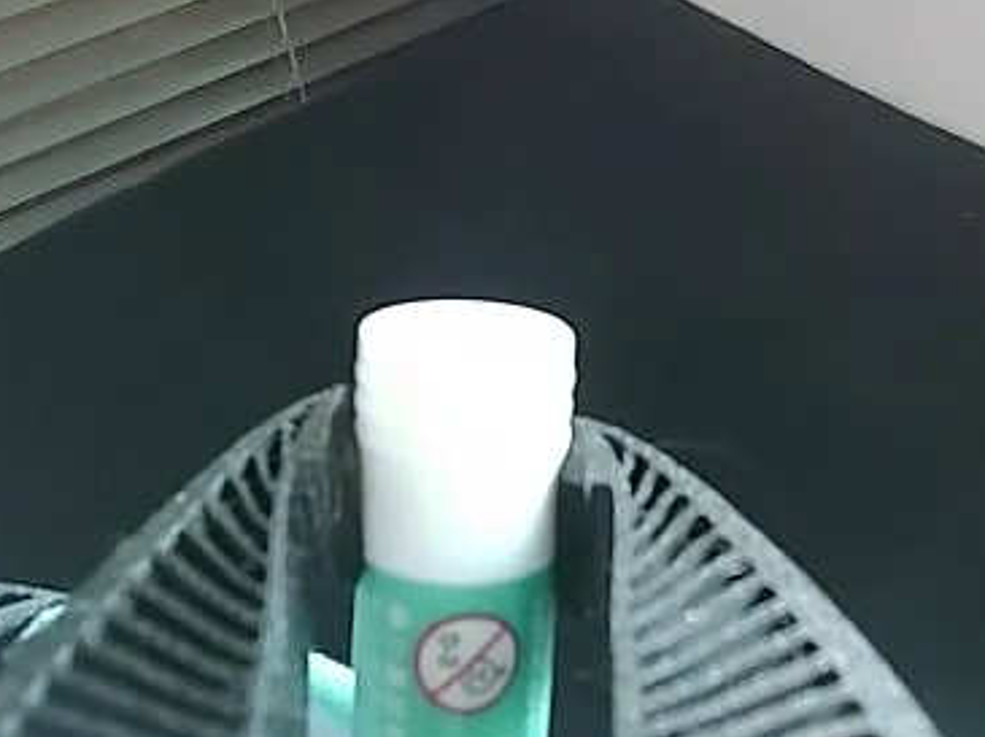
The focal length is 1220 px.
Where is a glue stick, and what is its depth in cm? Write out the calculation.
Position in the image: (465, 387)
Edges: (357, 600), (552, 602)
Size in pixels = sqrt((552 - 357)^2 + (602 - 600)^2) = 195 px
True size ≈ 1.9 cm
Distance = focal length * true size / size in pixels = 1220 * 1.9 / 195 = 11.9 cm
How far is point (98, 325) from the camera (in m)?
0.649
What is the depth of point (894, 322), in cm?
56.4
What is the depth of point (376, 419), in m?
0.117
